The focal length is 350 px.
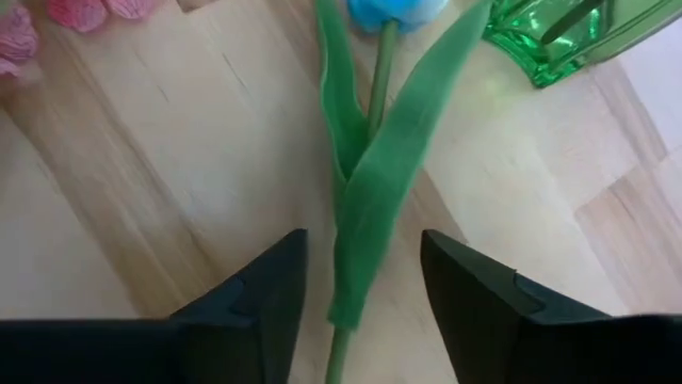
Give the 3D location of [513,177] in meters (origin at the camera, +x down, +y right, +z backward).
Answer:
(-0.004, 0.067, -0.133)

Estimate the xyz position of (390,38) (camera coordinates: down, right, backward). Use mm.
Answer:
(-46, 16, -107)

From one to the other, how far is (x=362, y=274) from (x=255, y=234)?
0.125 feet

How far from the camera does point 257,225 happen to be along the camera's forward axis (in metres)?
0.11

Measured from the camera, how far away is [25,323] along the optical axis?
1.36 inches

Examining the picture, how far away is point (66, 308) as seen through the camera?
100mm

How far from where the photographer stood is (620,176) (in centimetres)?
14.3

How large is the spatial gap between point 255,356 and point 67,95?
0.333 feet

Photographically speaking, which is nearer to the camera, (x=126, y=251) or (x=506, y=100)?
(x=126, y=251)

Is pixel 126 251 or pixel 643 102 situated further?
pixel 643 102

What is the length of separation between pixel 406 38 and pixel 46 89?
120mm

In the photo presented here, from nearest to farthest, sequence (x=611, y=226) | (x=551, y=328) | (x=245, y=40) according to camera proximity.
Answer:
(x=551, y=328) → (x=245, y=40) → (x=611, y=226)

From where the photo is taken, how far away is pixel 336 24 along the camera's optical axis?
0.385 feet

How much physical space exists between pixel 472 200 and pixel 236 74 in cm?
9.5

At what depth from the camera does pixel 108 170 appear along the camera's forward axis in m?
0.11

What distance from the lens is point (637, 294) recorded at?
0.14 metres

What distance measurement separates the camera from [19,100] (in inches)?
4.04
